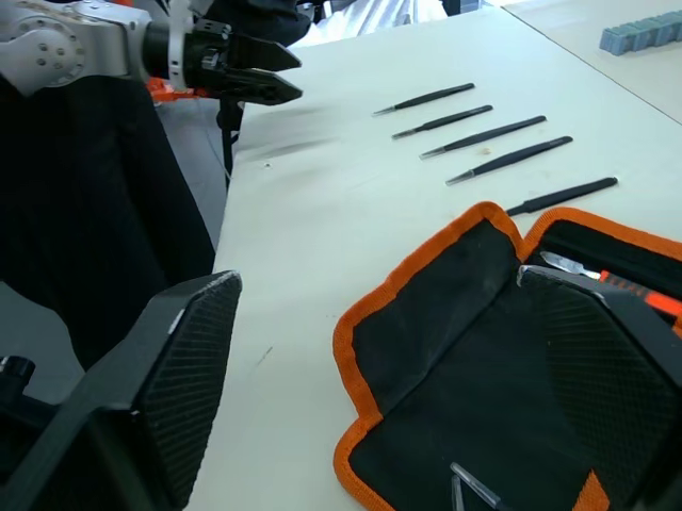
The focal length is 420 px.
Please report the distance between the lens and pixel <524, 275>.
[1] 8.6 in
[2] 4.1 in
2
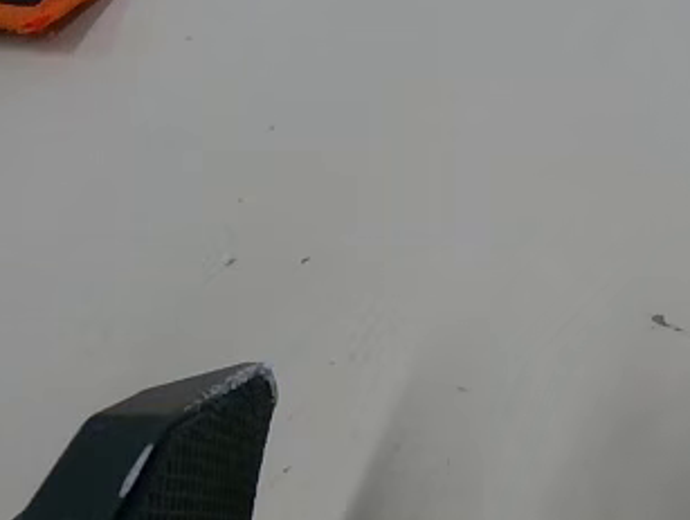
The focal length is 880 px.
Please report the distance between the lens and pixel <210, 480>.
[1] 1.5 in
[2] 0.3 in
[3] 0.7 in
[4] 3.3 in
4
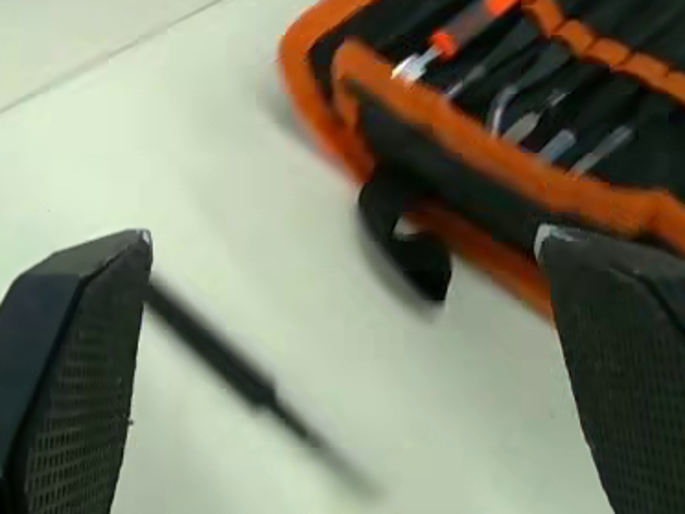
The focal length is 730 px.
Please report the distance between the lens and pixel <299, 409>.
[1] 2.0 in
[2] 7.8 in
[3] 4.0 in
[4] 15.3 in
2
